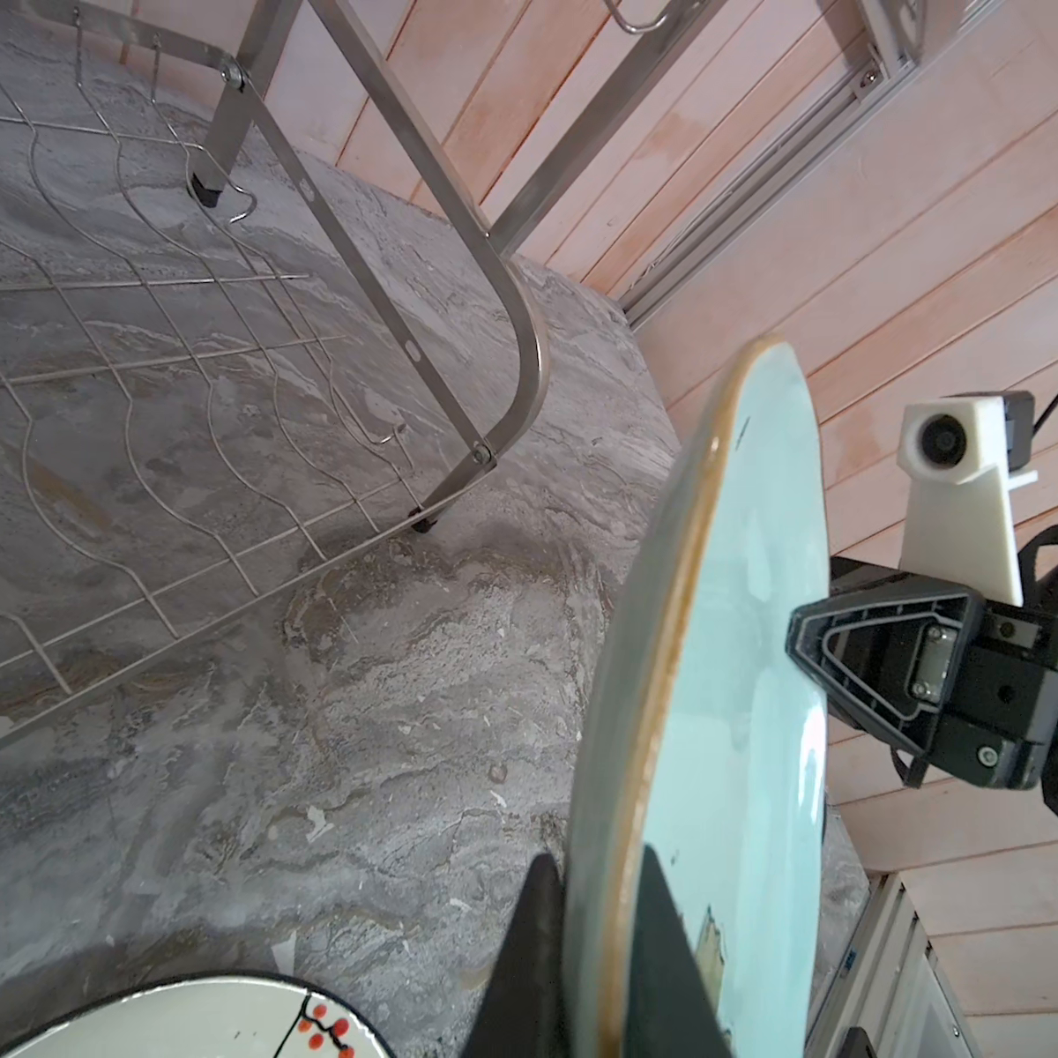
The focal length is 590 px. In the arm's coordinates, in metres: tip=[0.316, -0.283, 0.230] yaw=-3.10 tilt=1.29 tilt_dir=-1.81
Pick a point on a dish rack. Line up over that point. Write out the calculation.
Dish rack: pixel (83, 453)
Where the gripper would land: (201, 987)
Gap right in the picture ≈ -0.115 m
Gap up in the picture ≈ 0.172 m
Picture right, in the arm's axes = (cos(yaw), sin(yaw)) = (cos(-3.10), sin(-3.10)) = (-0.999, -0.042)
Picture up, in the arm's axes = (-sin(yaw), cos(yaw)) = (0.042, -0.999)
Move = gap right · picture right + gap up · picture up = -0.115 · (-0.999, -0.042) + 0.172 · (0.042, -0.999) = (0.122, -0.167) m
Goal = tip + move = (0.316, -0.283) + (0.122, -0.167) = (0.438, -0.450) m
Distance to move = √(0.122² + (-0.167)²) = 0.207 m
Already lined up (within 0.02 m)? 0.207 ≥ 0.02, so no
